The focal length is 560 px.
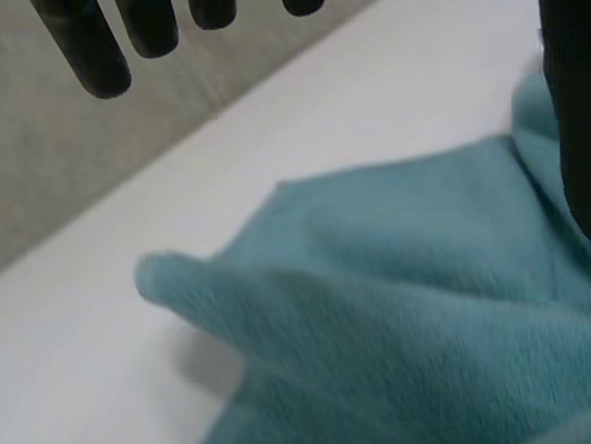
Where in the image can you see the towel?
(452, 330)

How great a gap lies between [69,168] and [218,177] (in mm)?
205

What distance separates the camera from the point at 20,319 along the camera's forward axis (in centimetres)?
52.9

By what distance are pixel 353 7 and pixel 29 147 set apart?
0.465 metres

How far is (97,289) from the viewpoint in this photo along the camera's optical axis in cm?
49.9

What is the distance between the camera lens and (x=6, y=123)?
60.0 cm

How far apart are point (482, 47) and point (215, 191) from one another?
0.280m

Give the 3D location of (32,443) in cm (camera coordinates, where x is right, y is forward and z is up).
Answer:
(-18.3, 39.9, -15.3)

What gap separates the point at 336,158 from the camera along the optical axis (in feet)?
1.510

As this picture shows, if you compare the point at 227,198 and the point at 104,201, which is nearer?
the point at 227,198

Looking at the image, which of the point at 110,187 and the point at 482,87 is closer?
the point at 482,87

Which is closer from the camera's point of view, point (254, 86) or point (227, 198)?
point (227, 198)

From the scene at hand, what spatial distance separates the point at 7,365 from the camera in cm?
48.4

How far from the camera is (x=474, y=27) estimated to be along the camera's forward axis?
0.539 metres

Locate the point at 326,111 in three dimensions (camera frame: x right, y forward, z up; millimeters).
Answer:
(31, 551, 110)

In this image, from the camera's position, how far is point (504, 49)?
47.4cm

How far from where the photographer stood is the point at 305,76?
0.666m

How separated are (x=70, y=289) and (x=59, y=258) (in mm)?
82
